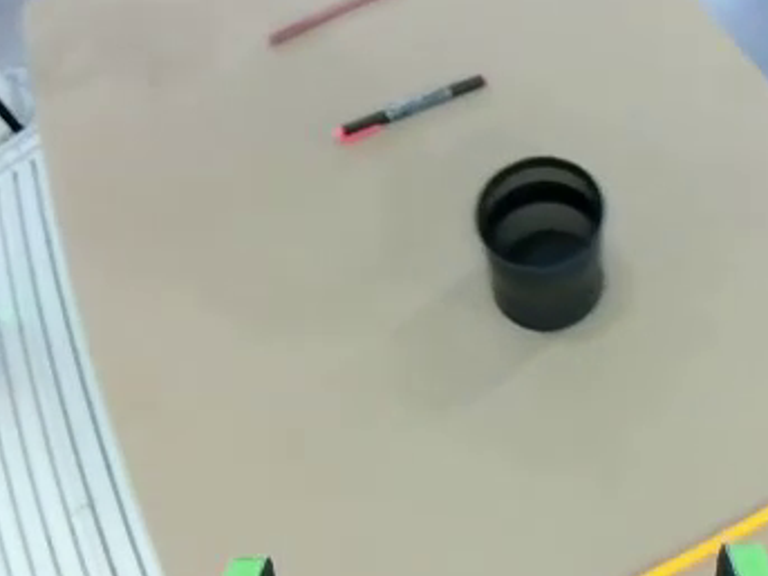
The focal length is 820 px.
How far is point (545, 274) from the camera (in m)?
0.50
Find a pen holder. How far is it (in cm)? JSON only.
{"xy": [540, 209], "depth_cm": 54.9}
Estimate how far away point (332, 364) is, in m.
0.59
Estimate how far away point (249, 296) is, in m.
0.62
